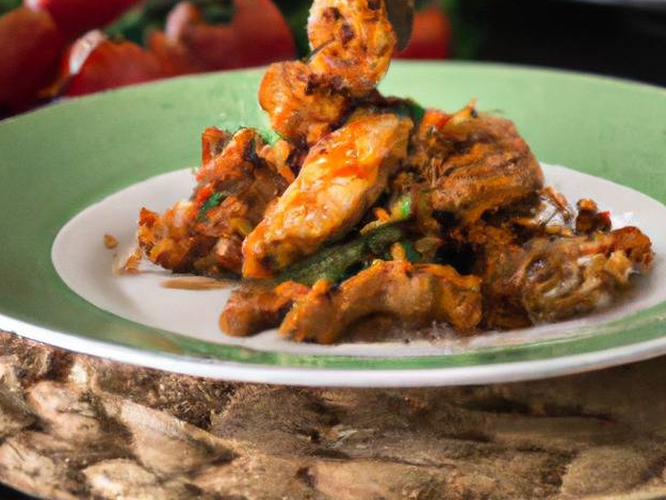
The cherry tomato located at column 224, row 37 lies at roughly 77.3 cm from the camera.
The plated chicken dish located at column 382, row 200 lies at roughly 63.3 cm from the camera.
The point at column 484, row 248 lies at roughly 63.3 cm from the camera.
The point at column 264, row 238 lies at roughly 62.3 cm from the camera.
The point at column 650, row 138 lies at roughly 67.7 cm from the camera.
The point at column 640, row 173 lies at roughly 66.8 cm from the camera.
